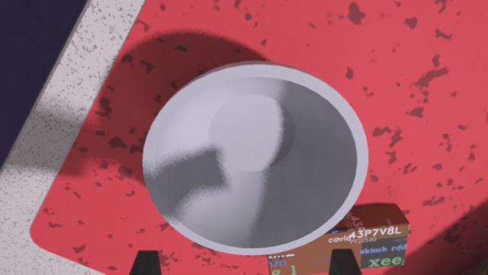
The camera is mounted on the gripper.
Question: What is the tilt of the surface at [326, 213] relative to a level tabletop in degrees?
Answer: about 85°

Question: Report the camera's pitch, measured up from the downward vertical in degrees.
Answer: about 28°

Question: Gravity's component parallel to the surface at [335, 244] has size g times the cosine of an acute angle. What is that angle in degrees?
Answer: about 90°

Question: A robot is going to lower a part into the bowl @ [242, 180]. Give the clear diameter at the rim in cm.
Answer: about 9.2 cm

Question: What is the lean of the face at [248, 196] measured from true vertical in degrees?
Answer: about 40°

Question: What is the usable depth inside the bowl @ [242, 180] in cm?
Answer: about 3.9 cm

